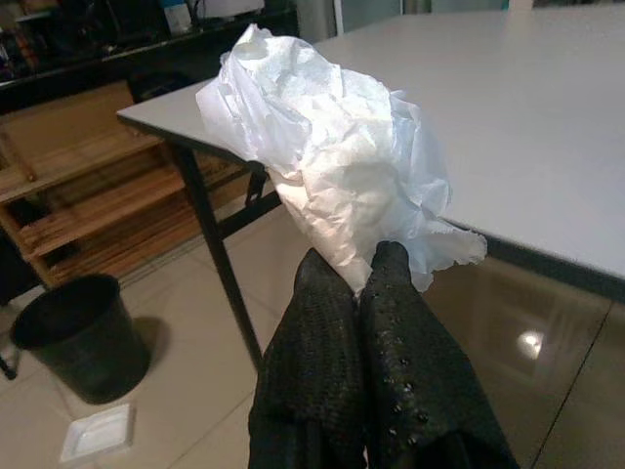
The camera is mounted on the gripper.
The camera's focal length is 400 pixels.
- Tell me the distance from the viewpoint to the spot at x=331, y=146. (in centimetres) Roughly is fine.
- 9 centimetres
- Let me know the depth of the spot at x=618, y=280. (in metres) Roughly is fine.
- 0.17 metres
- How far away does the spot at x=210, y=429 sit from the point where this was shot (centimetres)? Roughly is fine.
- 89 centimetres
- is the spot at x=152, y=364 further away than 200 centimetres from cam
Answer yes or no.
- No
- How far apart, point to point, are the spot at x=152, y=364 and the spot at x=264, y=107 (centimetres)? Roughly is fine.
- 113 centimetres
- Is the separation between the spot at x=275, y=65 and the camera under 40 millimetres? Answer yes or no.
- No
